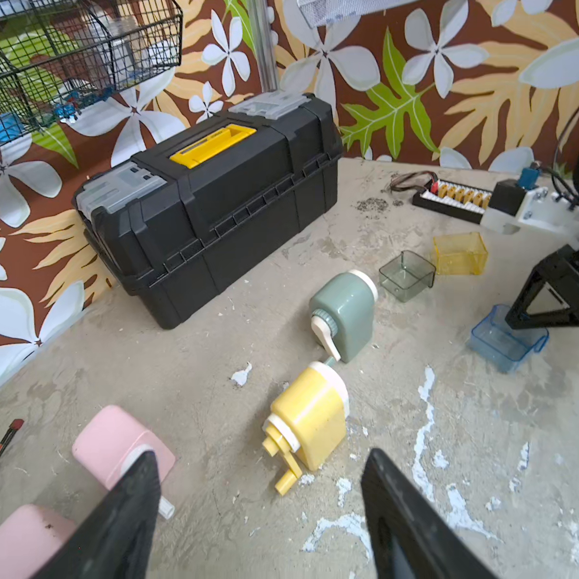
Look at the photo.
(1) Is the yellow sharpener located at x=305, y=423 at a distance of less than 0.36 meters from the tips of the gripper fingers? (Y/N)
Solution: Y
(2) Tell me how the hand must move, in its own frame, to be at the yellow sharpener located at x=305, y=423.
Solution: right: 0.034 meters, then down: 0.132 meters, then forward: 0.131 meters
